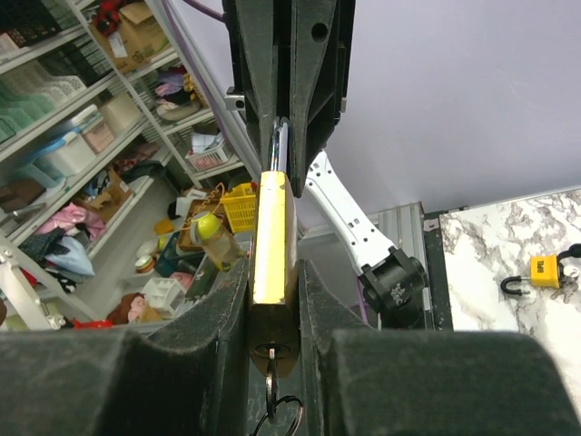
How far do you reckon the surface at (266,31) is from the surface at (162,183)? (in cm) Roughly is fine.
The surface at (266,31) and the surface at (162,183) are 285 centimetres apart.
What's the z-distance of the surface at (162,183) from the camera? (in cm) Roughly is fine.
From the viewpoint of this photo, the surface at (162,183) is 283 centimetres away.
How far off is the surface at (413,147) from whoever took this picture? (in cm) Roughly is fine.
The surface at (413,147) lies at roughly 70 centimetres from the camera.
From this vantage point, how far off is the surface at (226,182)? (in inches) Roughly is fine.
From the viewpoint of this photo, the surface at (226,182) is 103 inches away.
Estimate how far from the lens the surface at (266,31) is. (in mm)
The distance between the lens and the surface at (266,31) is 175 millimetres.
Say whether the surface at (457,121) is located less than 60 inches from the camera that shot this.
Yes
